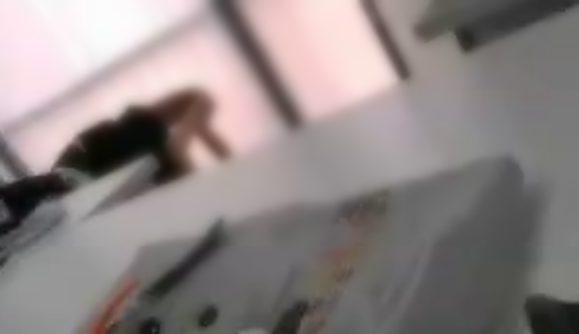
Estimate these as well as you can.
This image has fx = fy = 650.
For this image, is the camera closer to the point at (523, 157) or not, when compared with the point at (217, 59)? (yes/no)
yes
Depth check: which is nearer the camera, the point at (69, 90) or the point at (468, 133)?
the point at (468, 133)
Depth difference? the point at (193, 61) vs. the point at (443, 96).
64.5 in
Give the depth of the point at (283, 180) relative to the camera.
22.7 in
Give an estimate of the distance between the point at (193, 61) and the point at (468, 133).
71.3 in
